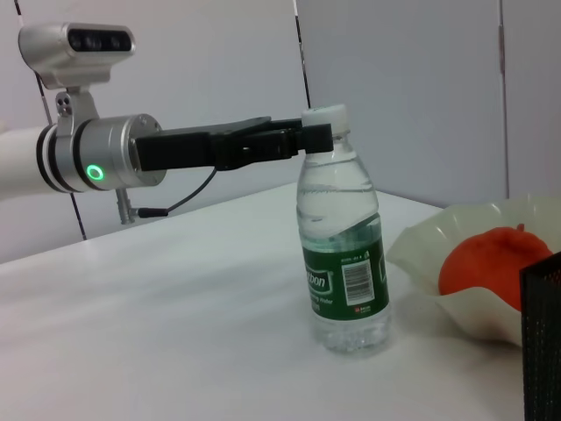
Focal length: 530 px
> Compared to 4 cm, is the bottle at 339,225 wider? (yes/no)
Yes
